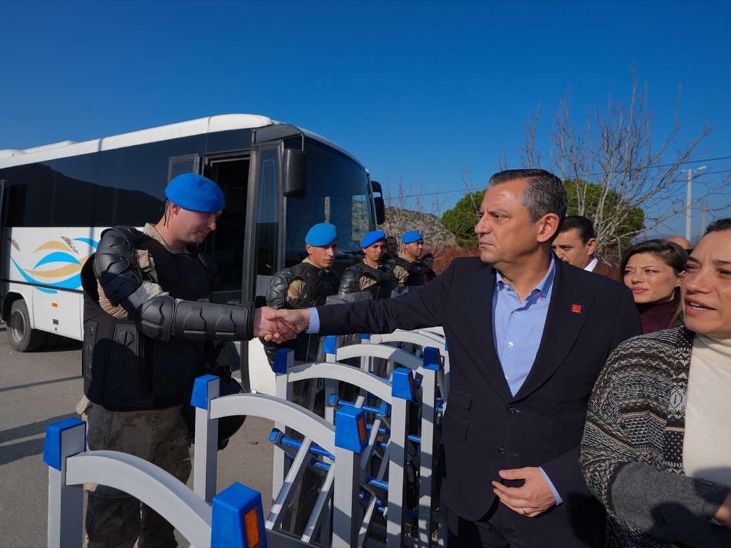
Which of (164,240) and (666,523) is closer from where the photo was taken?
(666,523)

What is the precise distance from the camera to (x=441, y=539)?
221 centimetres

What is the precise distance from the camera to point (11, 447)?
4.14 meters

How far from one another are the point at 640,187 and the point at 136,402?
32.2ft

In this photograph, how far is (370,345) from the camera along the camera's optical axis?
8.55 ft

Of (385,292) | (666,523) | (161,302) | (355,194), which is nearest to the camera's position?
(666,523)

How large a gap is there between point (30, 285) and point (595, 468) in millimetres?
8741

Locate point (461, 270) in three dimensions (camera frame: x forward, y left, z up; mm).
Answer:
(1945, -427, 15)

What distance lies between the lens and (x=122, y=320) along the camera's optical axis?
206 cm

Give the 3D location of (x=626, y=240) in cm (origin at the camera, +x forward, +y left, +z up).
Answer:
(1041, -621, 81)

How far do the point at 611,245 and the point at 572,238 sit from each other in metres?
9.57

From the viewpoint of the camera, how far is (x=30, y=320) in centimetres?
736

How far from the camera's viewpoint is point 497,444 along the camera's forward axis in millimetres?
1603

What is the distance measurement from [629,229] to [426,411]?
1058 centimetres

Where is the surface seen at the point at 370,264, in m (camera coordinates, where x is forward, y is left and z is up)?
(5.09, -0.05, 0.11)

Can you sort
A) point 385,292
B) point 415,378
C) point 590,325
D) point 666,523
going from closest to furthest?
point 666,523, point 590,325, point 415,378, point 385,292

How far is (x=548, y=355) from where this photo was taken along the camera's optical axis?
1.56 meters

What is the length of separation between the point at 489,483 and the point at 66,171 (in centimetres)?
783

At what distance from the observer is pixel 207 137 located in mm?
5251

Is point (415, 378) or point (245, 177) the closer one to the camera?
point (415, 378)

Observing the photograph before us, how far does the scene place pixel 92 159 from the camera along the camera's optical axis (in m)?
6.56

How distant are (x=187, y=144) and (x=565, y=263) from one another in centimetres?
497

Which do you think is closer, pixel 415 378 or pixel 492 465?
pixel 492 465
